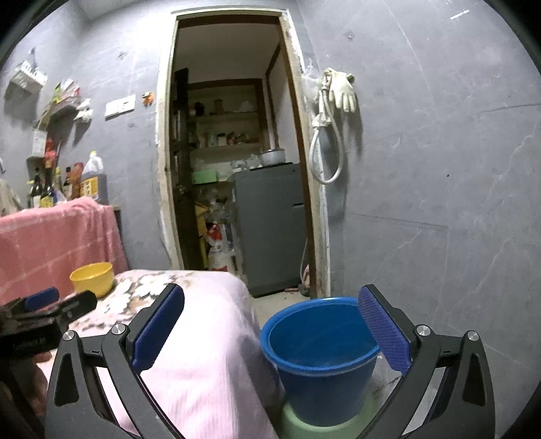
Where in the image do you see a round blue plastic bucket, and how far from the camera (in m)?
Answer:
(321, 358), 0.488 m
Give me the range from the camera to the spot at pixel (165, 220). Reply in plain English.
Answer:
Depth: 0.829 m.
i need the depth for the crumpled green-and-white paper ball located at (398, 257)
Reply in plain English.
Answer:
I can't spot any crumpled green-and-white paper ball.
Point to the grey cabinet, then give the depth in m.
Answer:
(270, 230), 1.311 m
